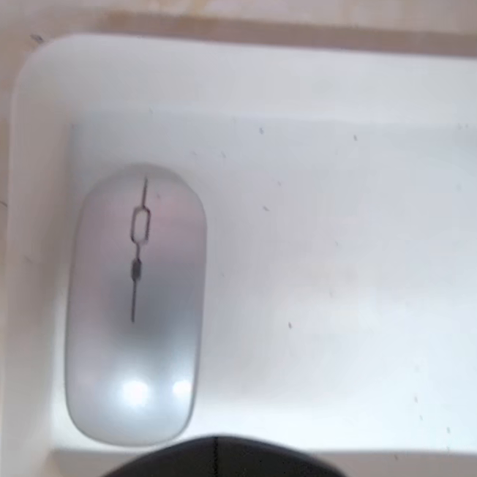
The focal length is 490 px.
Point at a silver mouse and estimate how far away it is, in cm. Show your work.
Pixel: (142, 223)
Opposite edges: (68, 301), (201, 310)
Size in pixels = sqrt((201 - 68)^2 + (310 - 301)^2) = 133 px
True size ≈ 5.5 cm
Distance = focal length * true size / size in pixels = 490 * 5.5 / 133 = 20.3 cm
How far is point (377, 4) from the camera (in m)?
0.25
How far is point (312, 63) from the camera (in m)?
0.21
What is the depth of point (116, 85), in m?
0.22
